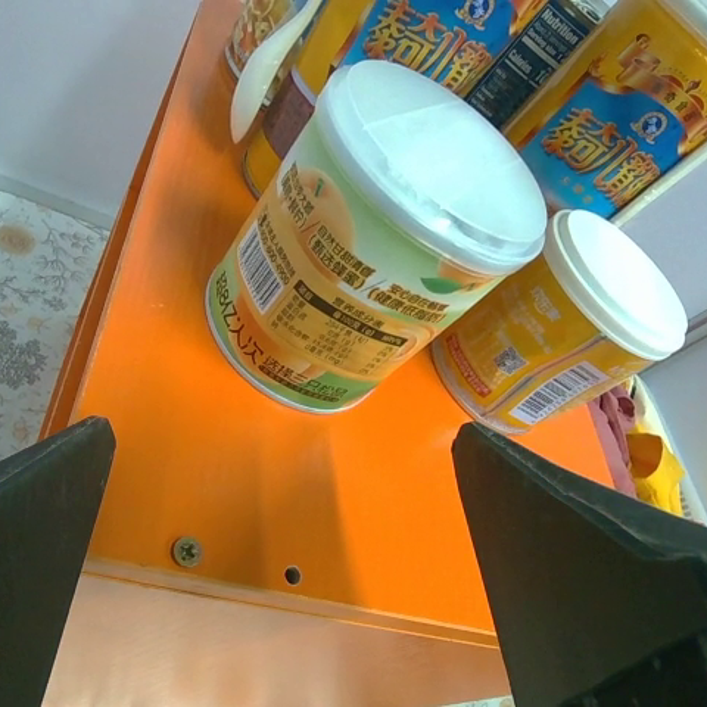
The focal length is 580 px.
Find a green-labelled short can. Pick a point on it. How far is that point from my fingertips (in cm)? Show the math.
Where the fingertips would meet: pixel (276, 433), depth: about 14.9 cm
Green-labelled short can: pixel (383, 236), depth: about 14.0 cm
Forward = object depth - fingertip depth = 14.0 - 14.9 = -0.9 cm
Right of the fingertips: about 2.6 cm
Down from the fingertips: about -4.9 cm
Total distance = sqrt(forward^2 + right^2 + down^2) = sqrt((-0.9)^2 + 2.6^2 + (-4.9)^2) = 5.6 cm
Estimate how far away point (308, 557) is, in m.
0.167
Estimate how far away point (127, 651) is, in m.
0.206
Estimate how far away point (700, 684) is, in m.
0.062
